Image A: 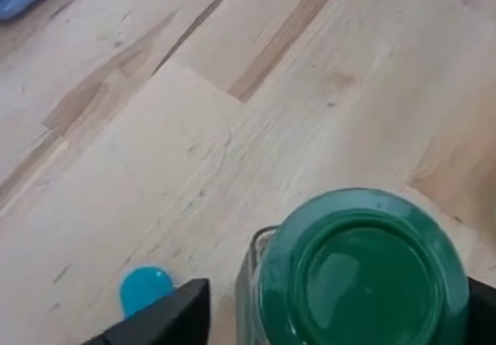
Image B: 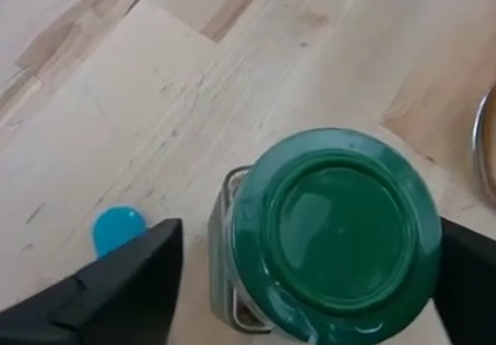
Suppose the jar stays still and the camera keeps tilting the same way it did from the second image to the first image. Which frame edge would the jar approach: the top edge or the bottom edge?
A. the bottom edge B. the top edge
A.
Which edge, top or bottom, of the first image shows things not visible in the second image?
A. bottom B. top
B.
